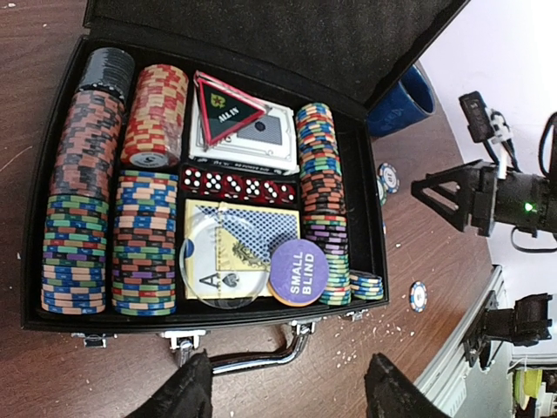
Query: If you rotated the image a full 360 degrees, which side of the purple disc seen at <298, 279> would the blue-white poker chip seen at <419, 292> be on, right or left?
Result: right
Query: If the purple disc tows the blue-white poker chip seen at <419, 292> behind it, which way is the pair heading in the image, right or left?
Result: left
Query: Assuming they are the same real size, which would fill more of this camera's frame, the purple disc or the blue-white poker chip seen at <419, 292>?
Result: the purple disc
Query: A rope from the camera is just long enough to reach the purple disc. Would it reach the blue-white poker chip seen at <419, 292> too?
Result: no
